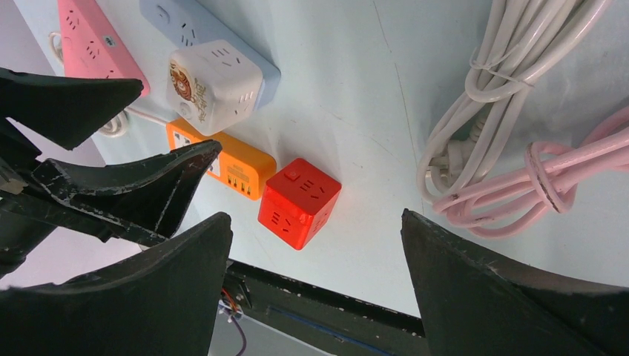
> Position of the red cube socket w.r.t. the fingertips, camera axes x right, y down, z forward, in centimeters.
(-1.6, -0.1, 15.9)
